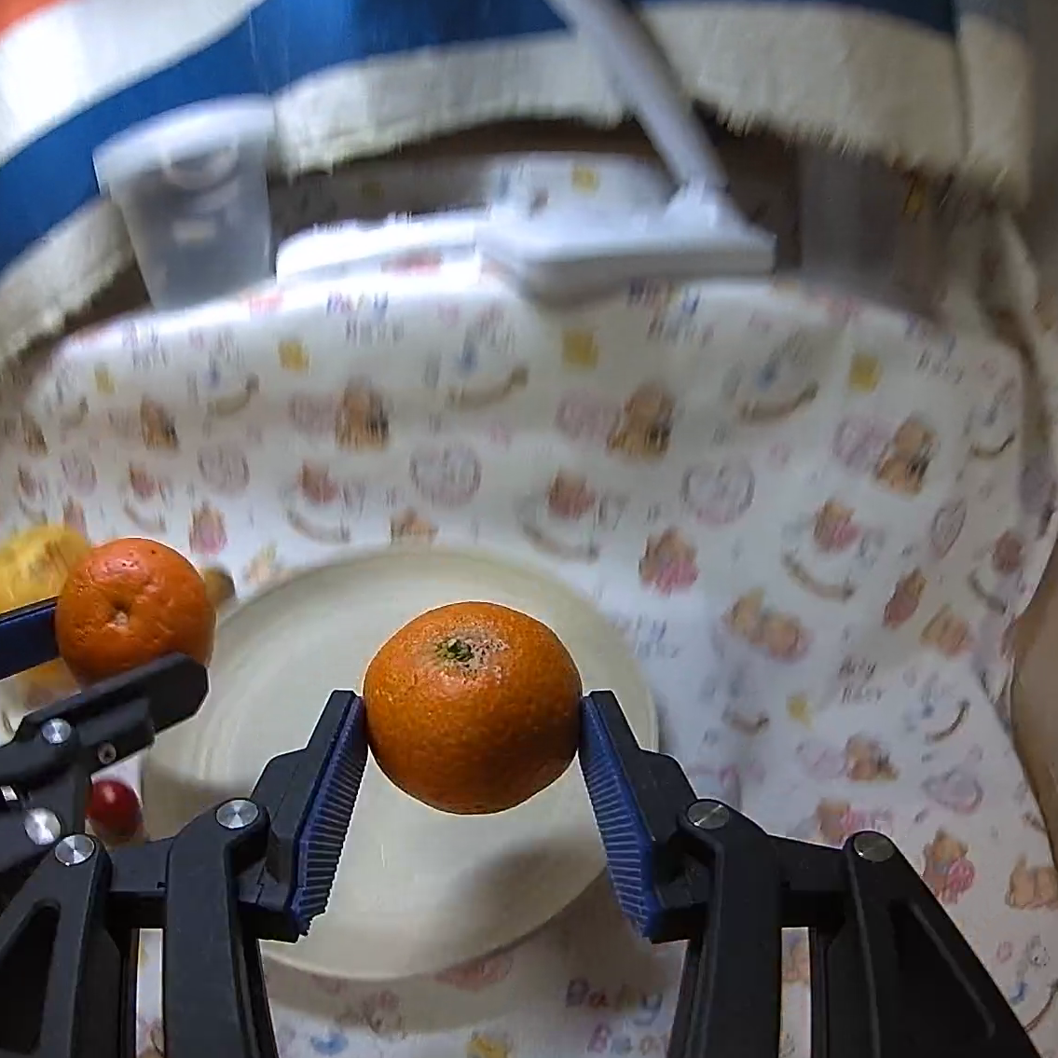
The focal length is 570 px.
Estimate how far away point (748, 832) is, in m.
0.07
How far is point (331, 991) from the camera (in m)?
0.14
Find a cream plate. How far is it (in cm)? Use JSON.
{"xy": [428, 888], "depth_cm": 16.7}
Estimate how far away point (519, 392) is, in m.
0.24
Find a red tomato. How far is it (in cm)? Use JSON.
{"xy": [112, 813], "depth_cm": 17.6}
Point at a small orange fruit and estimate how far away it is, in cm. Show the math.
Location: (470, 691)
Opposite edges: (366, 708), (578, 708)
Size in the image = 578 - 366 = 212 px
Real size ≈ 4.4 cm
Depth = focal length · real size / size in the image = 570 · 4.4 / 212 = 11.8 cm
